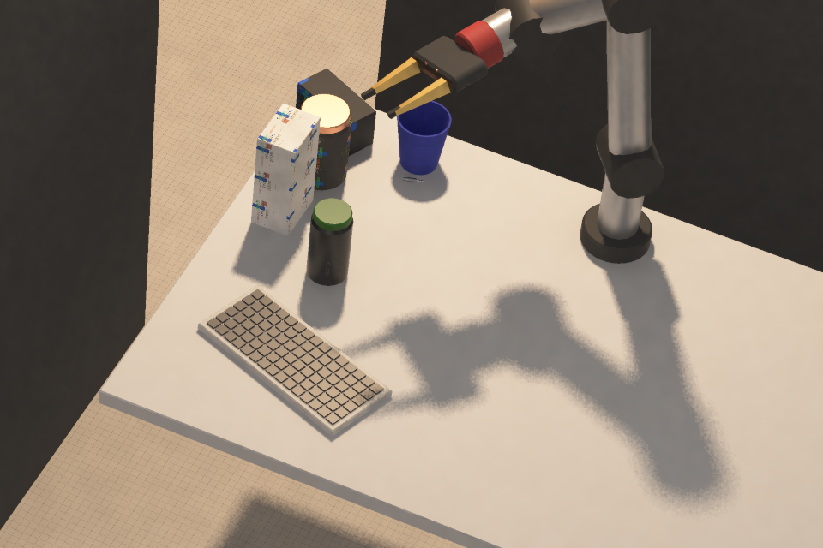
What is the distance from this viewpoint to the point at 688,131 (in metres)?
6.097

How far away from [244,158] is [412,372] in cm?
147.0

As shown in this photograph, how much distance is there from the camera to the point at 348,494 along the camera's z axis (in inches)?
208.85

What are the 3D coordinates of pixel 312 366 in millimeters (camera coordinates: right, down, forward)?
(-154, 143, 5441)

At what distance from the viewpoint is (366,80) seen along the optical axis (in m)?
7.041

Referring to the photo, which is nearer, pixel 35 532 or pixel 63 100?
pixel 63 100

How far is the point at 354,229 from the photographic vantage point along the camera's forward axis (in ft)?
18.643

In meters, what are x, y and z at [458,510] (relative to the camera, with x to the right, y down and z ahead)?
(0.070, 0.357, 5.284)

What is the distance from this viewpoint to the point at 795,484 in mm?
5379

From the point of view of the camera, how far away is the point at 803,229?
6.135 m

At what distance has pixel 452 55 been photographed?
17.715ft

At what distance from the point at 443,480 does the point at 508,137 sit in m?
1.121

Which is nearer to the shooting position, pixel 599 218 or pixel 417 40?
pixel 599 218

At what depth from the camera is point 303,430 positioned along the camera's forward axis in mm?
5370

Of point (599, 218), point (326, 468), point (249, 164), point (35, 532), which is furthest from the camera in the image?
point (249, 164)

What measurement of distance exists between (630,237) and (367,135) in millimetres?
477

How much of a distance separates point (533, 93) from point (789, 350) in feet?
2.787
